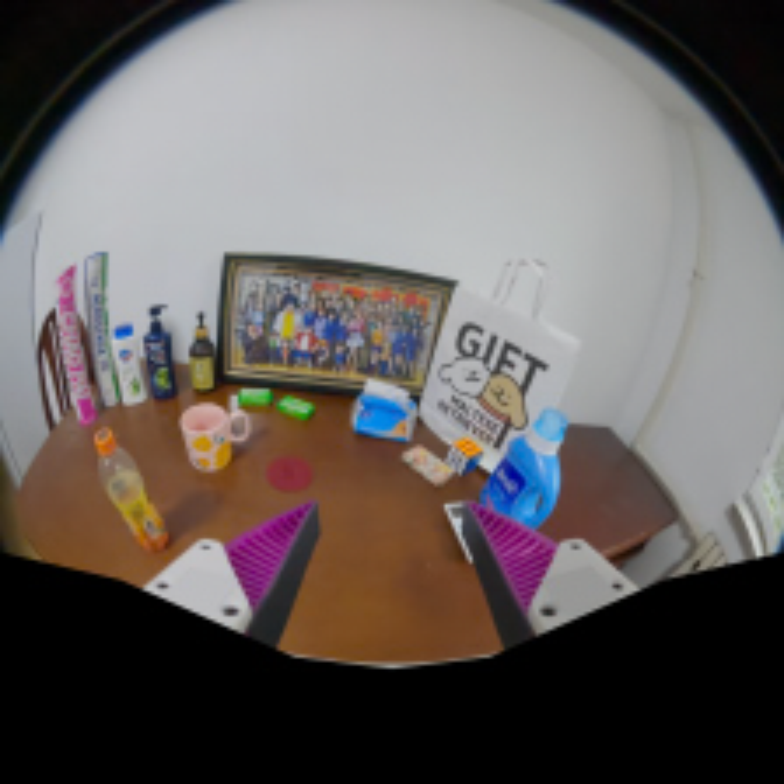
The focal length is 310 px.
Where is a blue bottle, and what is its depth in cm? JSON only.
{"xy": [526, 484], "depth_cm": 45.9}
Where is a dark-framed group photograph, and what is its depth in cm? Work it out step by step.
Position in the image: (327, 323)
Edges: (327, 390), (339, 265)
Span in pixels = √((339 − 327)² + (390 − 265)²) = 126 px
Actual span ≈ 32.9 cm
Depth = focal length × actual span ÷ span in pixels = 310 × 32.9 ÷ 126 = 80.9 cm
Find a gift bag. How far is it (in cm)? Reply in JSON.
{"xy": [495, 369], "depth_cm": 61.3}
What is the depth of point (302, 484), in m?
0.533
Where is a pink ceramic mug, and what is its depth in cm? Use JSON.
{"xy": [197, 421], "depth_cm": 51.8}
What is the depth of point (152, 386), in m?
0.594
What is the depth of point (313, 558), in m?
0.404
